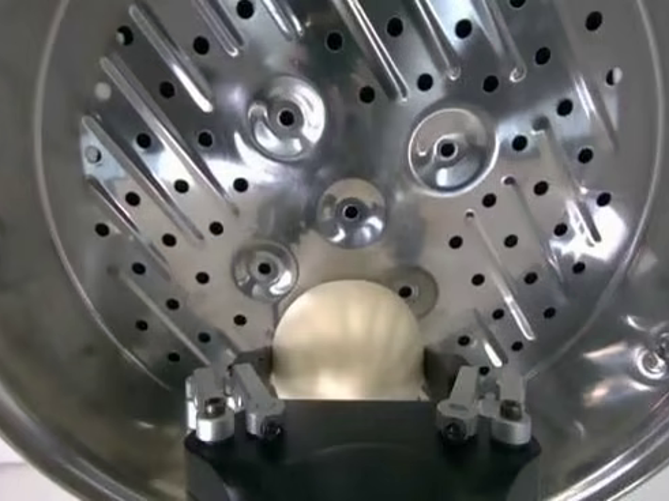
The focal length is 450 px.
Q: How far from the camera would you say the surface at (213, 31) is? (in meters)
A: The depth is 0.180 meters.
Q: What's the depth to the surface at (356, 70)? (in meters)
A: 0.188 meters, roughly.
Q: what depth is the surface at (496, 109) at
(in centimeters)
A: The surface at (496, 109) sits about 19.5 centimeters away.
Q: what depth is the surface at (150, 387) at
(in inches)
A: About 9.5 inches.
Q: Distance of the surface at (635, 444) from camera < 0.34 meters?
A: yep
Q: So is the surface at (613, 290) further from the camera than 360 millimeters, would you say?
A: nope
